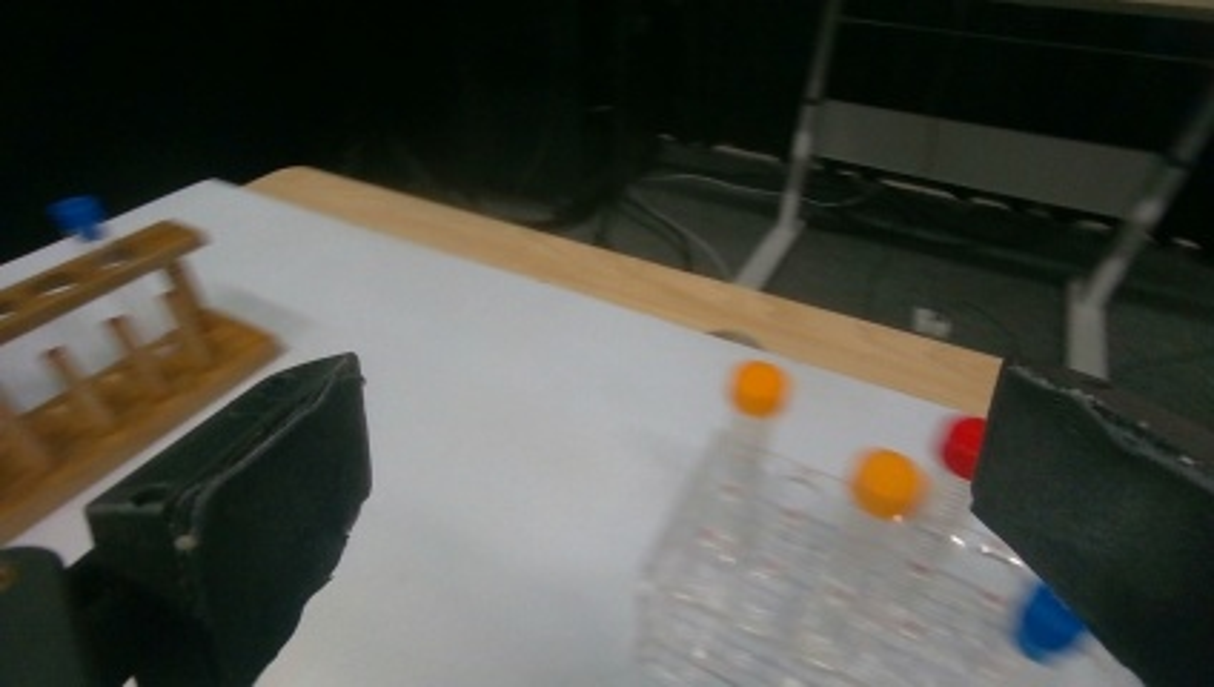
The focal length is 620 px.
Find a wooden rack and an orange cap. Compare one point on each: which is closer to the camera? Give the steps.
Wooden rack: pixel (70, 439), depth ≈ 33.8 cm
Orange cap: pixel (886, 482), depth ≈ 19.0 cm
Comparison: 19.0 < 33.8
Answer: orange cap
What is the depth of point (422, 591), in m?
0.288
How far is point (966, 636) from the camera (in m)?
0.221
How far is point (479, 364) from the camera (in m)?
0.413
